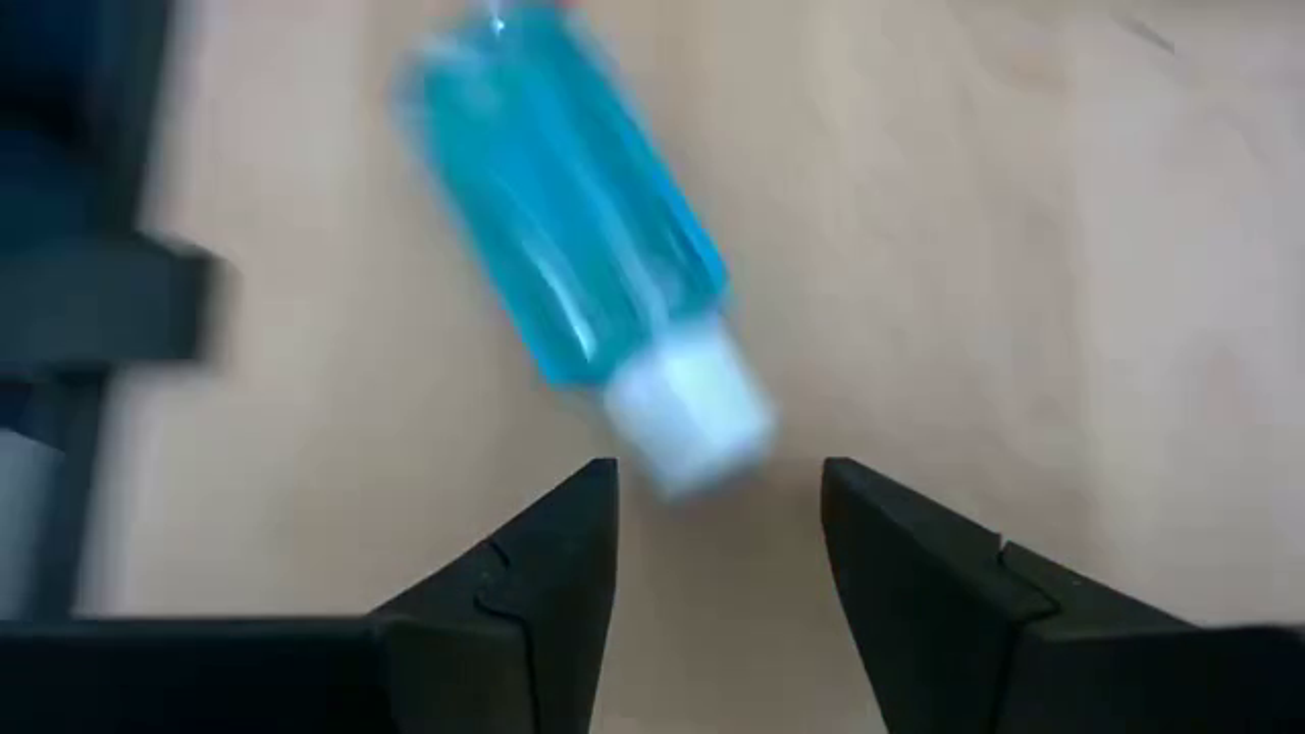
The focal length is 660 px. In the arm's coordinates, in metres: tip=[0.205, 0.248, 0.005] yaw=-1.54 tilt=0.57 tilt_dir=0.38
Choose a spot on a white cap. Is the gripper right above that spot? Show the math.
White cap: pixel (694, 408)
Going straight down, the gripper lands at: (726, 484)
Error right in the image ≈ -0.003 m
Error up in the image ≈ 0.012 m
Image right, in the arm's axes = (cos(yaw), sin(yaw)) = (cos(-1.54), sin(-1.54)) = (0.031, -1.000)
Image up, in the arm's axes = (-sin(yaw), cos(yaw)) = (1.000, 0.031)
Move = error right × image right + error up × image up = -0.003 × (0.031, -1.000) + 0.012 × (1.000, 0.031) = (0.012, 0.003) m
New position = tip + move = (0.205, 0.248) + (0.012, 0.003) = (0.217, 0.251) m
Distance to move = √(0.012² + 0.003²) = 0.012 m
Lined up (within 0.02 m)? 0.012 < 0.02, so yes
